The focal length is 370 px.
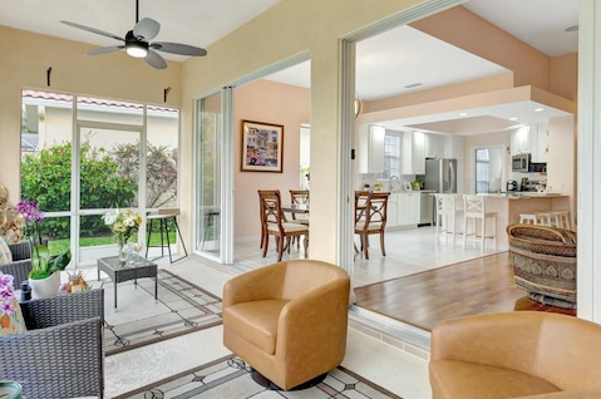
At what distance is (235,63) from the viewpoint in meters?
4.71

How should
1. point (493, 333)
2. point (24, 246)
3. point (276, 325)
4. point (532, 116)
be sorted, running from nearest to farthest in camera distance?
point (493, 333) < point (276, 325) < point (24, 246) < point (532, 116)

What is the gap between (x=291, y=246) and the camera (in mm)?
6332

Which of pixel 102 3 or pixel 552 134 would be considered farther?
pixel 552 134

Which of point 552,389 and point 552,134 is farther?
point 552,134

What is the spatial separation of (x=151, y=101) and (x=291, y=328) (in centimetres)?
481

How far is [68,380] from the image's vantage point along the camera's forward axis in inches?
67.5

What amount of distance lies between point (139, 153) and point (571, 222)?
275 inches

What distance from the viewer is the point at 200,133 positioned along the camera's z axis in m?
5.78

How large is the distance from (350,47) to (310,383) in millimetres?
2687

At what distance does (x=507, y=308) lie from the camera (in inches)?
136

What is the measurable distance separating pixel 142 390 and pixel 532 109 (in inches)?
245

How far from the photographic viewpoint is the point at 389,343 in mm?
2843

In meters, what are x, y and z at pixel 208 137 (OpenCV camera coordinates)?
(-1.39, -0.95, 5.64)

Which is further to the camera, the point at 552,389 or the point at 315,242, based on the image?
the point at 315,242

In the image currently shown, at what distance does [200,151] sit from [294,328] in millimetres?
4228

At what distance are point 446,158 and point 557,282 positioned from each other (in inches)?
258

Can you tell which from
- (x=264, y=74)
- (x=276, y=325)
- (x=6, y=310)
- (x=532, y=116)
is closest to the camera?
(x=6, y=310)

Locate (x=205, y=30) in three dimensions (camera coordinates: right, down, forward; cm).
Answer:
(-124, -220, 475)

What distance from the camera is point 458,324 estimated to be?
5.88ft

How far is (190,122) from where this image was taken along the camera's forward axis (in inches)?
231

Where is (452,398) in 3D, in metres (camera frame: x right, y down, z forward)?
(0.58, 0.76, 1.49)

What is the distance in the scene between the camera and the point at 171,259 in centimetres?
550
